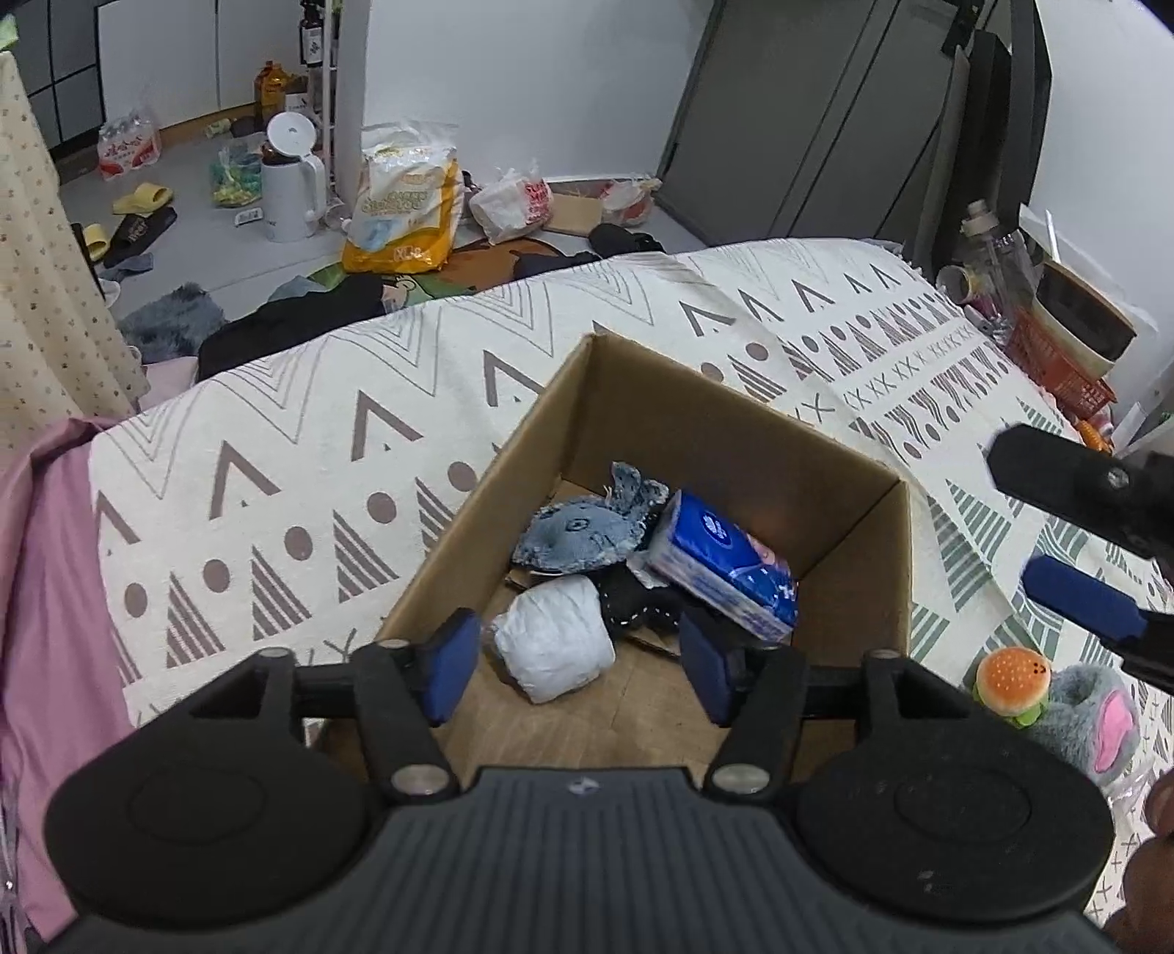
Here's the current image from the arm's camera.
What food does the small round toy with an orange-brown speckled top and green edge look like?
Burger
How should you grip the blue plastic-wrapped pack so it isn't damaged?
Gently, without crushing it
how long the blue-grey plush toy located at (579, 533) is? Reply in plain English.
7.0 cm, roughly.
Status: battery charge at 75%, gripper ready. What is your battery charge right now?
My battery charge is at 75%.
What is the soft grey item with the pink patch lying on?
The patterned cloth
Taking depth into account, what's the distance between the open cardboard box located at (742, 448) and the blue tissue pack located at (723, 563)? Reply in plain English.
Looks like 5.0 cm.
